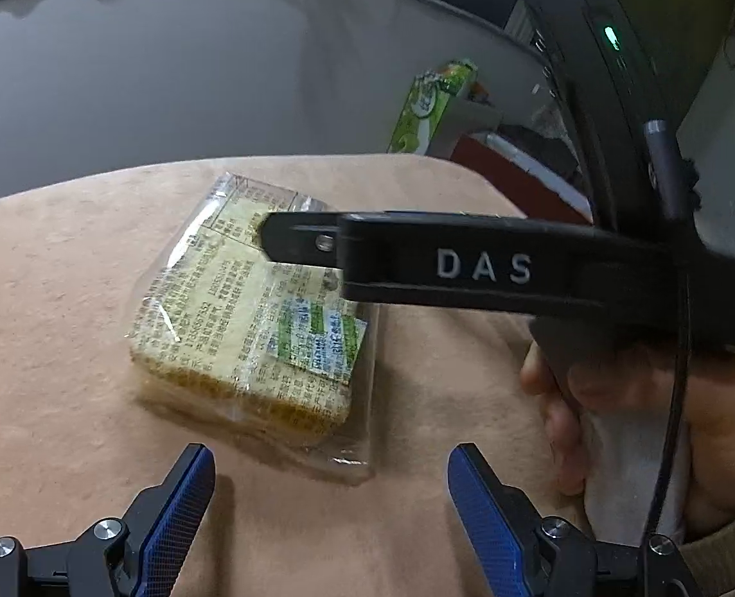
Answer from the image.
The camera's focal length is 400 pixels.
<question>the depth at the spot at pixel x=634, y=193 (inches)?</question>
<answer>Depth: 3.3 in.</answer>
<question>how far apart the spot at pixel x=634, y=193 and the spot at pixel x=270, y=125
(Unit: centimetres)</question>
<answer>The distance is about 72.5 cm.</answer>
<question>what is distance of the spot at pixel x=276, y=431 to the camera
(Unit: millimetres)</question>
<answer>Approximately 125 mm.</answer>
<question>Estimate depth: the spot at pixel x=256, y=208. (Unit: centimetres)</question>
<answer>About 16.5 cm from the camera.</answer>
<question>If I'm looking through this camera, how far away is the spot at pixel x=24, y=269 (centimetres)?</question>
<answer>Close to 14.5 cm.</answer>
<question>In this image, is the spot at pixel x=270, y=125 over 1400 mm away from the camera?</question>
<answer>No.</answer>
